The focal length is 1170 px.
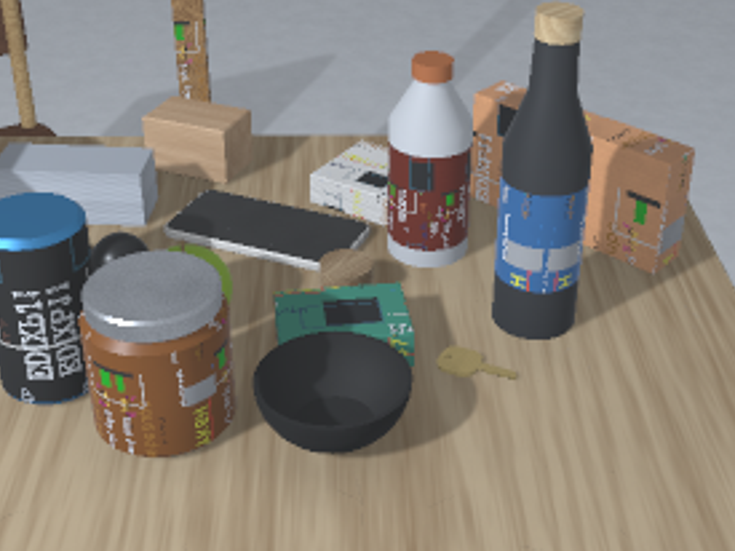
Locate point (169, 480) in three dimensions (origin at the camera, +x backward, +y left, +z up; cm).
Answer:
(-70.1, 11.5, -12.0)

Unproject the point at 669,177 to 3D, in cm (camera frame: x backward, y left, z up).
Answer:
(-84.0, -22.2, 7.1)

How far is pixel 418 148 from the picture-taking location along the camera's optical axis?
2.762ft

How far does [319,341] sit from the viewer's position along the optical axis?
0.756 meters

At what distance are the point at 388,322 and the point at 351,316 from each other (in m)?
0.026

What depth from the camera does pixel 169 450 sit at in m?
0.708

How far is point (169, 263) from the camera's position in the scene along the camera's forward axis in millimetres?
713

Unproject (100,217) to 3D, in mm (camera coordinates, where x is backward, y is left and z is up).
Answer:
(-947, 211, 46)

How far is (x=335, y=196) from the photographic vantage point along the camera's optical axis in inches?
37.89

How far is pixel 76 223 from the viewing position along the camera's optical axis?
71.3cm

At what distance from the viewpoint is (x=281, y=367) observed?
747 mm

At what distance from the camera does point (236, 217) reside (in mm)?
943

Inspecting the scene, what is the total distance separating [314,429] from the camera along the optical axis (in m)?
0.677
